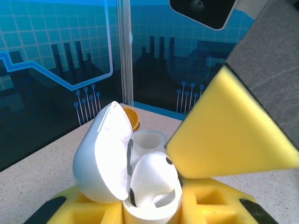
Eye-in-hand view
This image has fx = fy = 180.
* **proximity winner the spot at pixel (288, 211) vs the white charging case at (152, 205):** white charging case at (152, 205)
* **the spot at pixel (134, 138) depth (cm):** 10
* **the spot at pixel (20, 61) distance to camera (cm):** 47
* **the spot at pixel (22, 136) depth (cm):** 52
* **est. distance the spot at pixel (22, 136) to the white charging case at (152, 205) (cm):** 59
